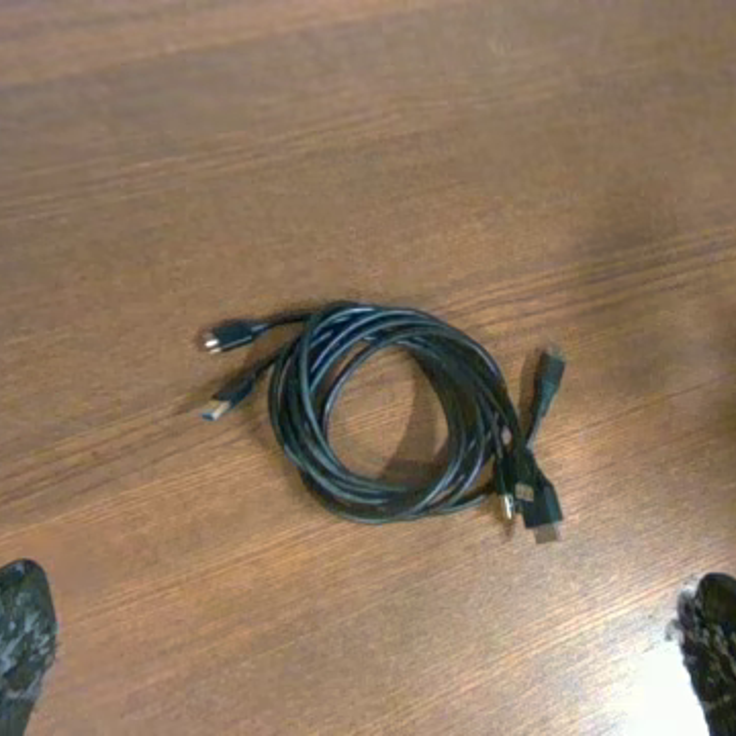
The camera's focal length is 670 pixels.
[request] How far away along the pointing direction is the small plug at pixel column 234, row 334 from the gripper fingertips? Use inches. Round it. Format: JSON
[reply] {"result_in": 11}
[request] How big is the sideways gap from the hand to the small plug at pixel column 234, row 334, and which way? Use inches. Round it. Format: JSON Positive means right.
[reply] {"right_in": -3}
